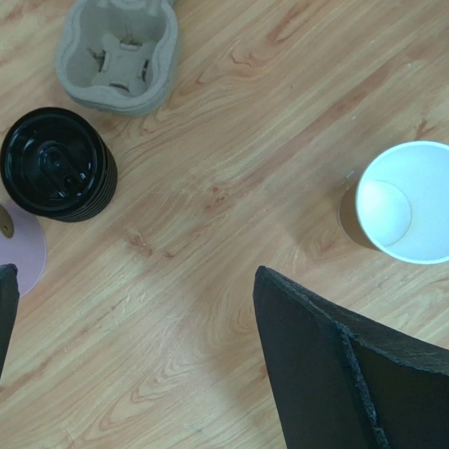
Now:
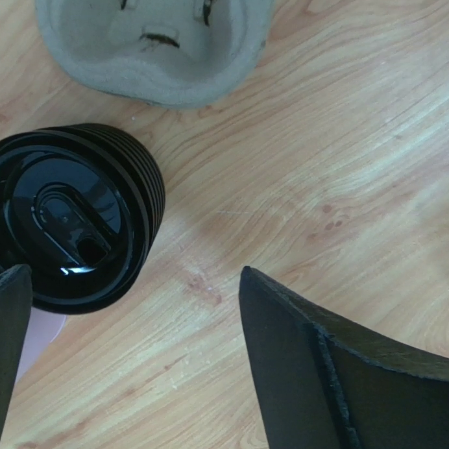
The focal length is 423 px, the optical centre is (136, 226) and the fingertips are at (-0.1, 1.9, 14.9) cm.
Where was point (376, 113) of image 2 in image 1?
[238, 134]
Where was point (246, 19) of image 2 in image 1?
[159, 68]
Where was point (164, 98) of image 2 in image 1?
[118, 103]
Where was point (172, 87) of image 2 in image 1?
[122, 99]
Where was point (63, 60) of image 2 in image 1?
[66, 84]
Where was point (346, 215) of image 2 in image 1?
[226, 193]
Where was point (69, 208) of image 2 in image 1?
[62, 159]
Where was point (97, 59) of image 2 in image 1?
[84, 86]
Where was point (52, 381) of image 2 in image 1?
[25, 326]
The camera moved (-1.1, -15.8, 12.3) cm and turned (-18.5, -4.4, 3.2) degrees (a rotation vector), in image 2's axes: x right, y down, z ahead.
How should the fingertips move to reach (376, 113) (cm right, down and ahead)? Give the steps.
Match in image 1: (238, 134)
Lens distortion: small
Corrected for the turn = (238, 134) rotated by (18.5, 4.4, -3.2) degrees = (280, -38)
Shift in y = -38 − 113 = -151 px
Pixels from centre = -38 − 226 = -264 px
Depth = (focal length × move down − pixels from centre × move ahead) / shift = (423 × (-15.8) − (-264) × 12.3) / (-151) = (-6683.4 − (-3247.2)) / (-151) = -3436.2 / (-151) = 22.8 cm
Right of the camera = (x − centre x) × depth / focal length = (376 − 136) × 22.8 / 423 = 12.9 cm
Down from the camera = (y − centre y) × depth / focal length = (113 − 226) × 22.8 / 423 = -6.1 cm
From the fingertips = (right, down, depth) − fingertips = (12.9, -6.1, 22.8) − (-0.1, 1.9, 14.9) = (13.0, -8.0, 7.9) cm
Between the fingers? no
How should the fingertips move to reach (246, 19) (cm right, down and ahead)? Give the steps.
Match in image 1: (159, 68)
Lens distortion: small
Corrected for the turn = (159, 68) rotated by (18.5, 4.4, -3.2) degrees = (185, -121)
Shift in y = -121 − 19 = -140 px
Pixels from centre = -121 − 226 = -347 px
Depth = (focal length × move down − pixels from centre × move ahead) / shift = (423 × (-15.8) − (-347) × 12.3) / (-140) = (-6683.4 − (-4268.1)) / (-140) = -2415.3 / (-140) = 17.3 cm
Right of the camera = (x − centre x) × depth / focal length = (246 − 136) × 17.3 / 423 = 4.5 cm
Down from the camera = (y − centre y) × depth / focal length = (19 − 226) × 17.3 / 423 = -8.5 cm
From the fingertips = (right, down, depth) − fingertips = (4.5, -8.5, 17.3) − (-0.1, 1.9, 14.9) = (4.6, -10.4, 2.4) cm
Between the fingers? no
